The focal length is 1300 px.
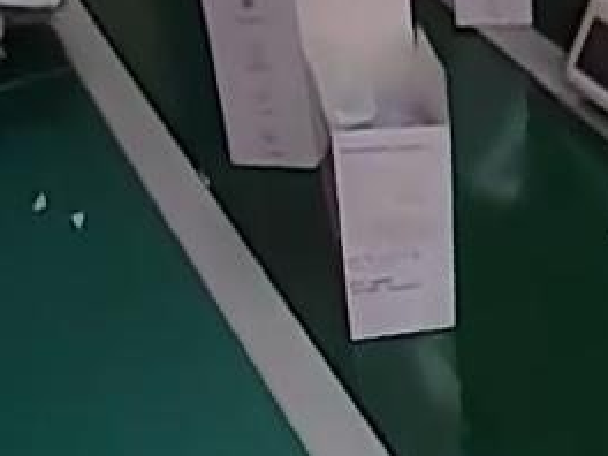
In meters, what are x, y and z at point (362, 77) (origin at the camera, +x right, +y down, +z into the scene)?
(0.038, -0.095, 0.830)

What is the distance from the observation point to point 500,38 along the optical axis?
1.20 meters

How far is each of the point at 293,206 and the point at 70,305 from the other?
19.5 centimetres

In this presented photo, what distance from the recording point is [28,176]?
1.10 m

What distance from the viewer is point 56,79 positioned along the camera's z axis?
3.800ft

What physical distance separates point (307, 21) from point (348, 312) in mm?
188

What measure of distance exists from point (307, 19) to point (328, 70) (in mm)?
37

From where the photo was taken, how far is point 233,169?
1070mm

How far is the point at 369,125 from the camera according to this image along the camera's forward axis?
0.77 m

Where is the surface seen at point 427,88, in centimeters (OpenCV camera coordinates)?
(7.4, -8.3, 78.2)

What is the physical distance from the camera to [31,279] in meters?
1.05

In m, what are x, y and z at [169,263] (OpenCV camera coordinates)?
(-0.101, 0.028, 0.988)

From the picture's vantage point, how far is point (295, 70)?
3.308ft

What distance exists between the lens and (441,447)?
0.94 meters

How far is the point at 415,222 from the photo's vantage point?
0.81 metres
